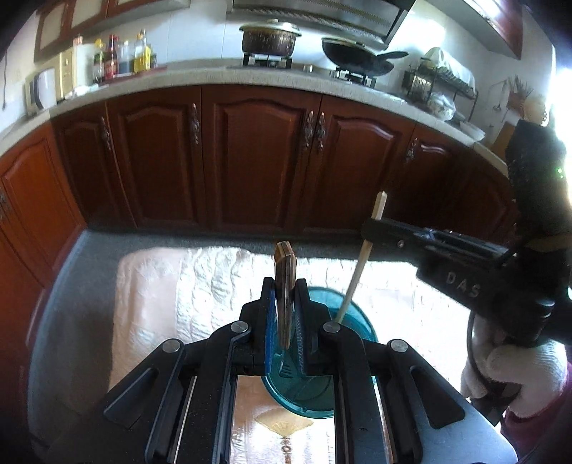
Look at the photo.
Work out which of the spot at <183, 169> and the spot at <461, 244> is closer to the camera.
spot at <461, 244>

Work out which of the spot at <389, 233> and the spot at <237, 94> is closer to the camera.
spot at <389, 233>

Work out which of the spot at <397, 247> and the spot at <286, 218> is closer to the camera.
spot at <397, 247>

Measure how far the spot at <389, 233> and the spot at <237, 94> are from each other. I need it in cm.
67.4

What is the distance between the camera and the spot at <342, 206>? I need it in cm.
95.8

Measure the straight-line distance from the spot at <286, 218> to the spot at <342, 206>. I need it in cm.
25.8

